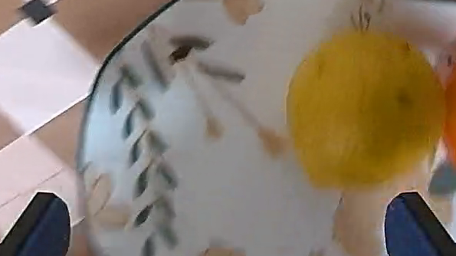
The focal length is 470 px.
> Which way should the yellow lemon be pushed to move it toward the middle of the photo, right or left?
left
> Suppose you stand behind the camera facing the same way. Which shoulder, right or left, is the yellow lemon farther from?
left
